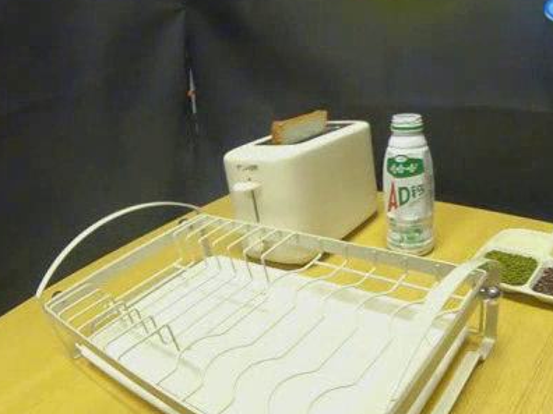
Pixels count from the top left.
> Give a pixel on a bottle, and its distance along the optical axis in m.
column 409, row 183, 0.505 m
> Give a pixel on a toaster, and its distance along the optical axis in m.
column 299, row 176, 0.520 m
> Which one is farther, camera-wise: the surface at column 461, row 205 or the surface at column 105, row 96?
The surface at column 105, row 96.
